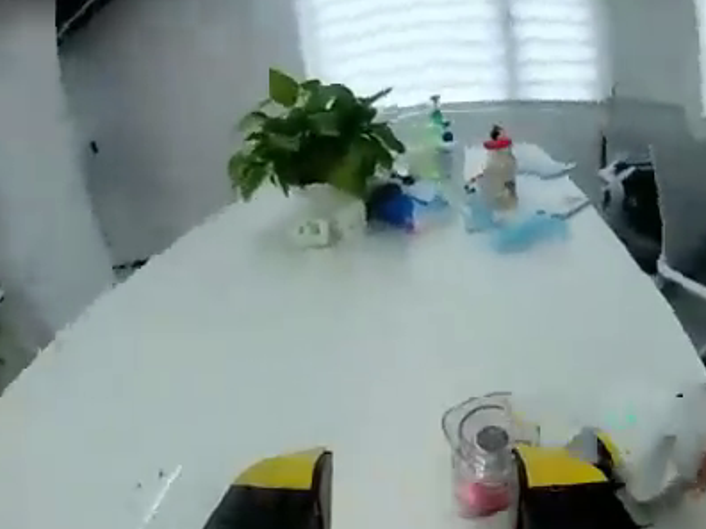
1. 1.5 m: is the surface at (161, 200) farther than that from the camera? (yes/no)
Yes
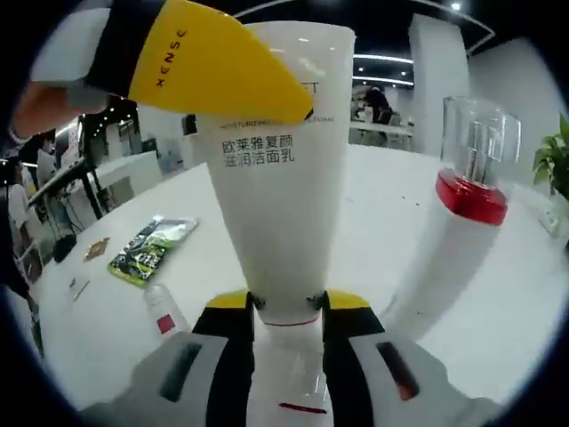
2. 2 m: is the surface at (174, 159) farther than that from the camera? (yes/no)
Yes
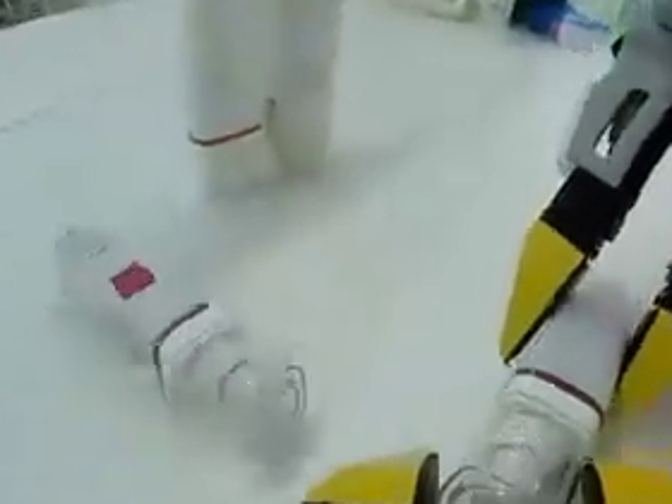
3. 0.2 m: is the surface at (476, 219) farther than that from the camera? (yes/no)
Yes
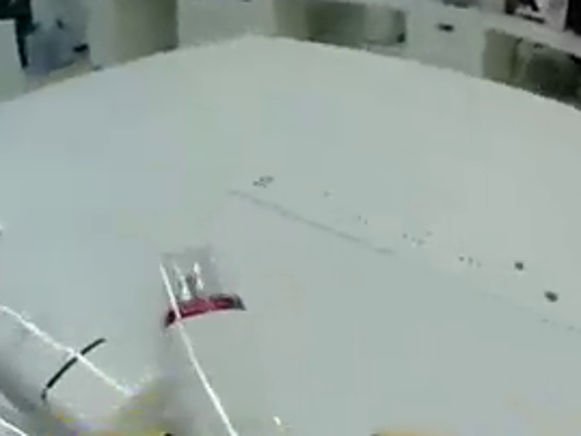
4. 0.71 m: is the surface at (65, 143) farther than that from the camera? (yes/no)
No
